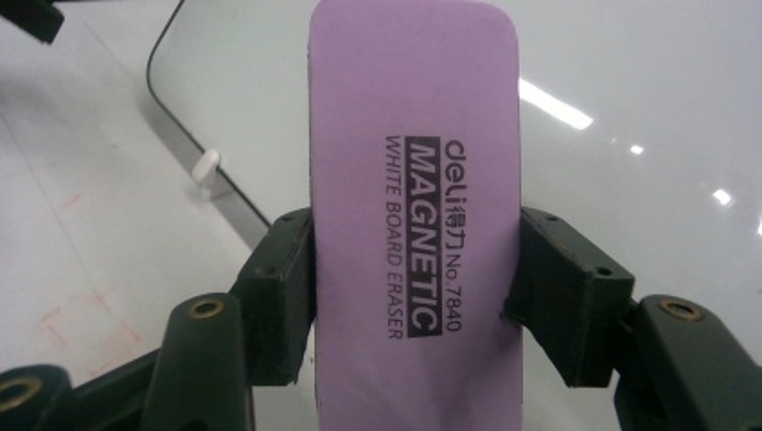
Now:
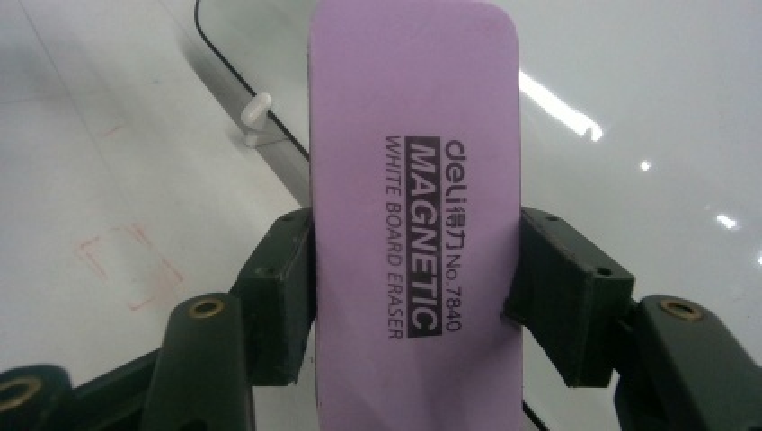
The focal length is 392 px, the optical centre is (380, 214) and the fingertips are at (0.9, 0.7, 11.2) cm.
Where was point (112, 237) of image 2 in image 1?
[72, 307]
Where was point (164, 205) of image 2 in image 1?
[122, 268]
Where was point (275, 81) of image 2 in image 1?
[225, 133]
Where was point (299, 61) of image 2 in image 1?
[250, 111]
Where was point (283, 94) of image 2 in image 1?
[231, 147]
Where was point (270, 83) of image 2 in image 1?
[220, 136]
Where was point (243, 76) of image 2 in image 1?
[193, 134]
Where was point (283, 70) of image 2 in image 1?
[233, 121]
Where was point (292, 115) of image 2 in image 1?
[239, 169]
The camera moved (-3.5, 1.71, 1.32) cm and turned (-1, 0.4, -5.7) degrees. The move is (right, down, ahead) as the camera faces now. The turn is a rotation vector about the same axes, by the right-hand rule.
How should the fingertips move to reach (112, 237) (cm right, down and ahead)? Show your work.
In image 1: (72, 307)
Lens distortion: small
Corrected for the turn = (72, 307) rotated by (1, -0.4, 5.7) degrees = (61, 269)
Shift in x = 61 - 112 = -51 px
Pixels from centre = 61 - 380 = -319 px
Depth = (focal length × move right - pixels from centre × move ahead) / shift = (392 × (-3.5) - (-319) × 1.32) / (-51) = (-1372 - (-421.08)) / (-51) = -950.92 / (-51) = 18.6 cm
Right of the camera = (x - centre x) × depth / focal length = (112 - 380) × 18.6 / 392 = -12.7 cm
Down from the camera = (y - centre y) × depth / focal length = (237 - 214) × 18.6 / 392 = 1.1 cm
Offset = (right, down, depth) - fingertips = (-12.7, 1.1, 18.6) - (0.9, 0.7, 11.2) = (-13.6, 0.4, 7.4) cm
Between the fingers? no
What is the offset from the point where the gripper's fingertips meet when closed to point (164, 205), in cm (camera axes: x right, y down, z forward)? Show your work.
In image 1: (122, 268)
Lens distortion: small
Corrected for the turn = (122, 268) rotated by (1, -0.4, 5.7) degrees = (115, 235)
Shift in x = 115 - 164 = -49 px
Pixels from centre = 115 - 380 = -265 px
Depth = (focal length × move right - pixels from centre × move ahead) / shift = (392 × (-3.5) - (-265) × 1.32) / (-49) = (-1372 - (-349.8)) / (-49) = -1022.2 / (-49) = 20.9 cm
Right of the camera = (x - centre x) × depth / focal length = (164 - 380) × 20.9 / 392 = -11.5 cm
Down from the camera = (y - centre y) × depth / focal length = (205 - 214) × 20.9 / 392 = -0.5 cm
Offset = (right, down, depth) - fingertips = (-11.5, -0.5, 20.9) - (0.9, 0.7, 11.2) = (-12.4, -1.2, 9.7) cm
Between the fingers? no
